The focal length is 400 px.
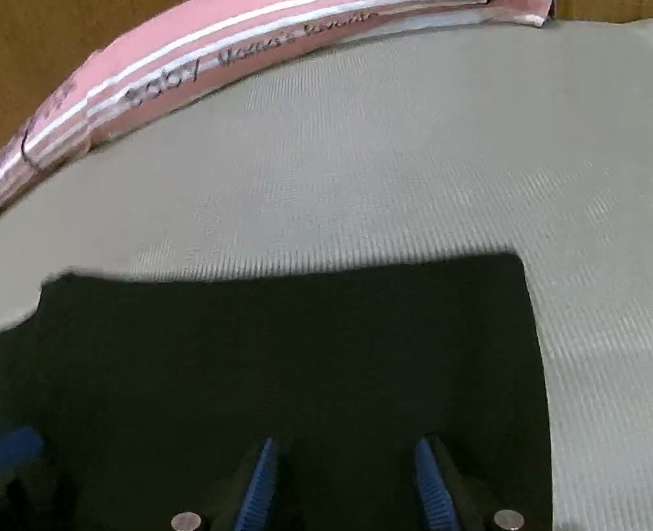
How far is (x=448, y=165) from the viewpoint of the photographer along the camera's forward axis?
0.702 feet

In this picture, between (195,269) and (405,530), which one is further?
(195,269)

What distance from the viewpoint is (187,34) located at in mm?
362

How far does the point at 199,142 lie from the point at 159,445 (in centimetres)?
26.5

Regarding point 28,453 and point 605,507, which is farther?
point 28,453

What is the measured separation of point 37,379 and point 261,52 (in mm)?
352

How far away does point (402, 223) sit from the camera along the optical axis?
0.194 meters

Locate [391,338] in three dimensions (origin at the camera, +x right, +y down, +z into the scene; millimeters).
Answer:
(23, 26, 140)

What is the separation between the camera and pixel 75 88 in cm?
39.5

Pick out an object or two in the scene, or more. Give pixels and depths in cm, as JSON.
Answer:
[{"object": "pink pillow", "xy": [282, 32], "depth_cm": 35.5}, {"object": "beige bed", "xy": [640, 227], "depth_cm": 15.2}]

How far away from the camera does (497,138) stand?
220 millimetres

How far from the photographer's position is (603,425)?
0.107 meters

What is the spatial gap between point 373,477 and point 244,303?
0.093 metres

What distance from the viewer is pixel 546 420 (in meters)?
0.108

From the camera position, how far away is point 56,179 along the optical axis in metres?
0.442

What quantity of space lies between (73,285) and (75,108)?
12.11 inches

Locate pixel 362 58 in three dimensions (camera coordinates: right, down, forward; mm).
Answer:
(31, -200, 348)

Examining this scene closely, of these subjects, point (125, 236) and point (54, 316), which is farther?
point (125, 236)
